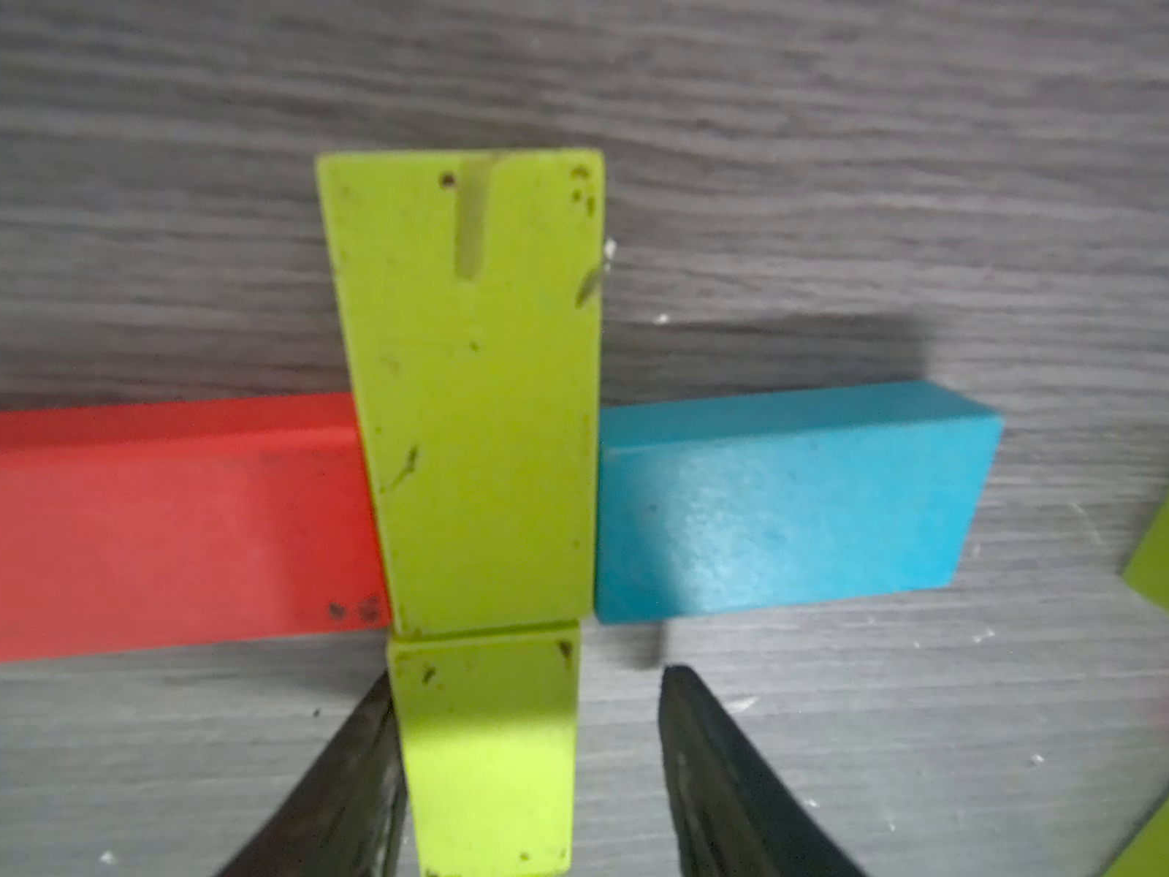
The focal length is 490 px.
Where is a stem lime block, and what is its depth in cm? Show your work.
Location: (489, 752)
Endpoints: (402, 752), (575, 752)
Size in the image = 575 - 402 = 173 px
True size ≈ 2.9 cm
Distance = focal length × true size / size in the image = 490 × 2.9 / 173 = 8.2 cm
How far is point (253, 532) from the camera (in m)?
0.064
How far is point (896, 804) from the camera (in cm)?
12.5
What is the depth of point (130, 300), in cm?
6.4
